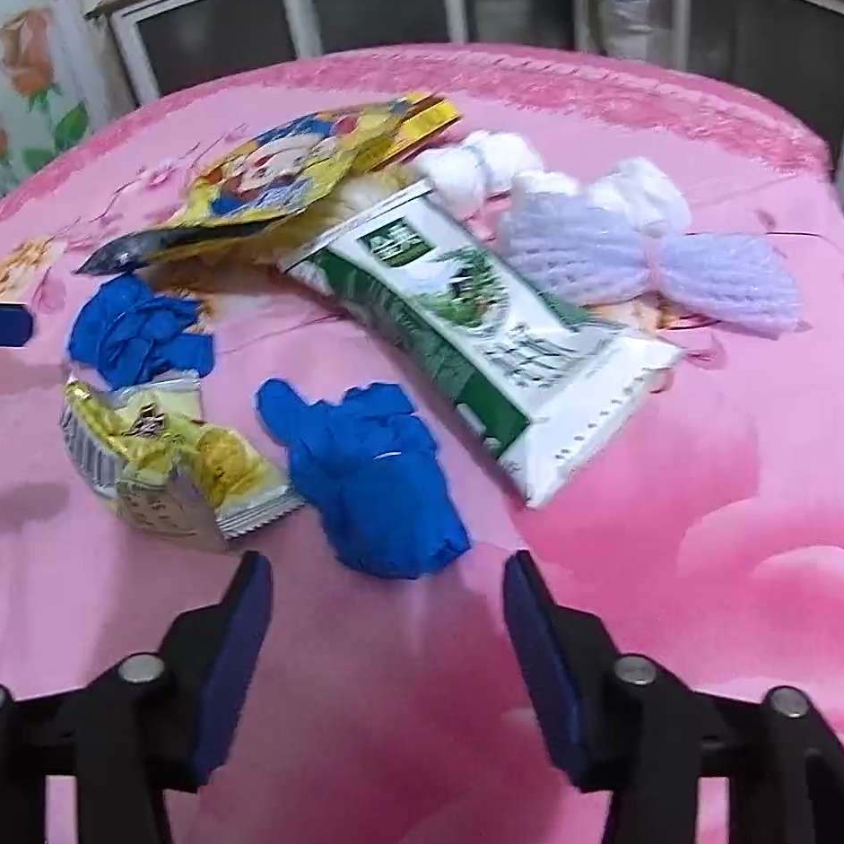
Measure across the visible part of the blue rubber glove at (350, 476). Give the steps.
Physical size ≈ 4.6 cm
Edge pixels: (306, 498), (432, 437)
Apparent size = √((432 - 306)² + (498 - 437)²) = 140 px
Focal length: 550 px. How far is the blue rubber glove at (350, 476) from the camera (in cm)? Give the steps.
Depth = focal length · physical size / apparent size = 550 · 4.6 / 140 = 18.1 cm
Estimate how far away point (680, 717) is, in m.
0.062
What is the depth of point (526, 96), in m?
0.438
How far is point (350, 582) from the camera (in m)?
0.166
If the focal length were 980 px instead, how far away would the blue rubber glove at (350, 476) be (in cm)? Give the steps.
Depth = focal length · physical size / apparent size = 980 · 4.6 / 140 = 32.2 cm
